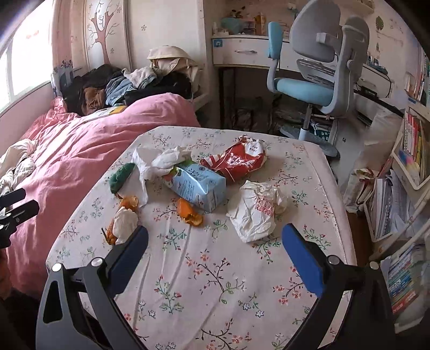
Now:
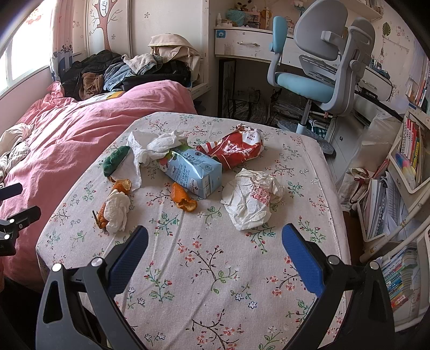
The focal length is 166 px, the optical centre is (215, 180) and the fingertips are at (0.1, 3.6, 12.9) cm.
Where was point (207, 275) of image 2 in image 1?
[215, 286]
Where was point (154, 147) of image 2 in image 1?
[159, 163]
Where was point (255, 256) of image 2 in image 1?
[262, 266]
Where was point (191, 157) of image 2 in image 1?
[195, 173]
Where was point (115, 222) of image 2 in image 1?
[124, 239]
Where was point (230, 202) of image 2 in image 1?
[235, 215]
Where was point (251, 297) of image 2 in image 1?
[258, 306]
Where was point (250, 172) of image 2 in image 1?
[254, 184]
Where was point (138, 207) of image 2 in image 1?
[146, 223]
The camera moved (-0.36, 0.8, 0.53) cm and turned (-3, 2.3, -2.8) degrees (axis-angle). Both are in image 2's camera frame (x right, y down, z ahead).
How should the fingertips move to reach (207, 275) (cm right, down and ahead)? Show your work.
Same point in image 1: (215, 286)
Lens distortion: too large to triangulate
Depth by eye: about 16.4 cm
Right of the camera: about -0.9 cm
Down from the camera: about 10.5 cm
Offset = (right, down, depth) - fingertips = (-0.9, 10.5, 16.4) - (0.1, 3.6, 12.9) = (-1.0, 6.9, 3.5) cm
Would closing now pinch that exact spot? no
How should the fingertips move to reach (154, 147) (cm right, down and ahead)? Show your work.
Same point in image 1: (159, 163)
Lens distortion: small
Without the rotation = (159, 163) rotated by (3, -2.3, 2.8) degrees = (152, 151)
Disparity in y = 151 - 147 = 4 px, too small to triangulate
Depth by eye: about 25.3 cm
Right of the camera: about -9.8 cm
Down from the camera: about -5.5 cm
Offset = (right, down, depth) - fingertips = (-9.8, -5.5, 25.3) - (0.1, 3.6, 12.9) = (-9.9, -9.1, 12.4) cm
Would closing now pinch that exact spot? no
